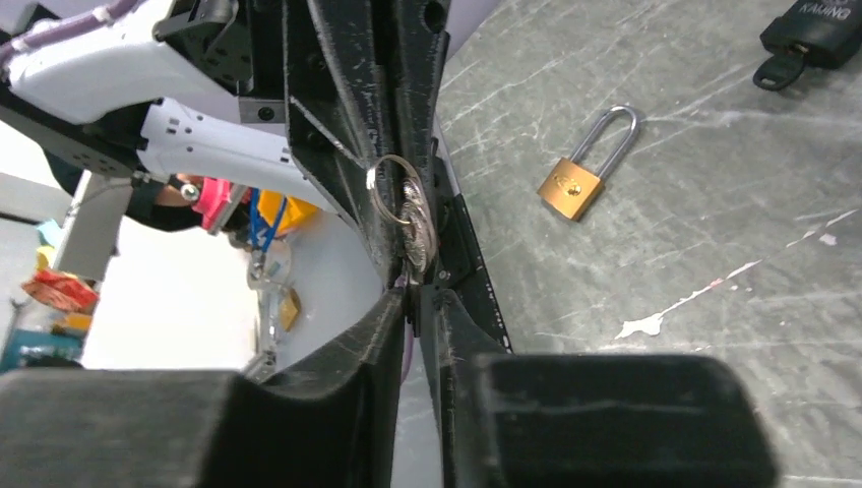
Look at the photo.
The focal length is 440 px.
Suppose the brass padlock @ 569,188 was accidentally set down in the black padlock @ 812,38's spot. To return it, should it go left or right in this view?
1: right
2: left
2
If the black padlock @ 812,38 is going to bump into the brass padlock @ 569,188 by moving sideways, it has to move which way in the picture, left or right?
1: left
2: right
1
